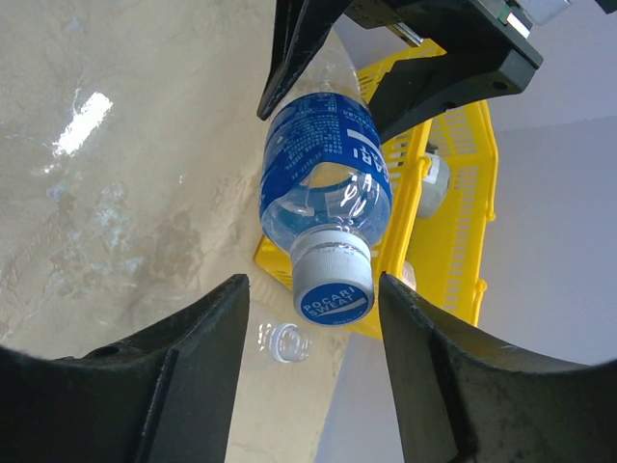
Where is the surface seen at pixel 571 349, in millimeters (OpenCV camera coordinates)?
(380, 167, 558)

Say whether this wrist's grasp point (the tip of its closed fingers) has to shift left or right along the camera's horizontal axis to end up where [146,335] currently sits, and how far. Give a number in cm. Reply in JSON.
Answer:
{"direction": "left", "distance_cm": 3.8}

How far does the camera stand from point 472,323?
0.60 meters

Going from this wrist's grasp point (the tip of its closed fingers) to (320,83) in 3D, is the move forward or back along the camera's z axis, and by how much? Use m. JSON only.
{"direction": "forward", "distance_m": 0.067}

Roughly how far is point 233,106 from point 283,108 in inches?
13.52

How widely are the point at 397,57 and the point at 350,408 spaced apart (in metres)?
0.61

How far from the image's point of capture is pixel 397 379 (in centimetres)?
11.4

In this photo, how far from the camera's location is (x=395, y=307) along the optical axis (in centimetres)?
11.7

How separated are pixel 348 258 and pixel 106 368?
0.306 ft

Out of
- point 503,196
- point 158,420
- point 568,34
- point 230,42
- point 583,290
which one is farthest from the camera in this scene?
point 503,196

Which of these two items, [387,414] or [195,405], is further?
[387,414]

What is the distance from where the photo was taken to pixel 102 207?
1.243 feet

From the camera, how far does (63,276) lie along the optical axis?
1.148 feet

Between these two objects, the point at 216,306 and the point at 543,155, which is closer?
the point at 216,306

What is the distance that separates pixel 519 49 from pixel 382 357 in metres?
0.61

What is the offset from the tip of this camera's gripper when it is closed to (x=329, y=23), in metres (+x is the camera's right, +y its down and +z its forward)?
(0.008, -0.119, 0.029)

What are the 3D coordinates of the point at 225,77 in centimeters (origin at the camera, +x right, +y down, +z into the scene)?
(-12.2, -21.4, 50.6)

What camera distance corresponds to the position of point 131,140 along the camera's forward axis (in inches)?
15.89

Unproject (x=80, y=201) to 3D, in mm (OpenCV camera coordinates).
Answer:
(-227, -35, 362)

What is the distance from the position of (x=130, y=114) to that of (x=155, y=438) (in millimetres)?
411

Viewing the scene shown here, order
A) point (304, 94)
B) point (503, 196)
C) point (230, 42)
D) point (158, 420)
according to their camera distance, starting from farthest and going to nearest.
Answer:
point (503, 196), point (230, 42), point (304, 94), point (158, 420)

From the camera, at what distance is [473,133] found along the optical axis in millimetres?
710

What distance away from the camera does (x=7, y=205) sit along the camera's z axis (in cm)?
31.7

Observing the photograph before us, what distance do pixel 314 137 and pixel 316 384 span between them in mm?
581

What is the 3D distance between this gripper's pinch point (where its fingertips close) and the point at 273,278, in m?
0.44

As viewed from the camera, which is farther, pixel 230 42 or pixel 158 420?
pixel 230 42

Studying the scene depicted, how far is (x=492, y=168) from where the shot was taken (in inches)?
28.77
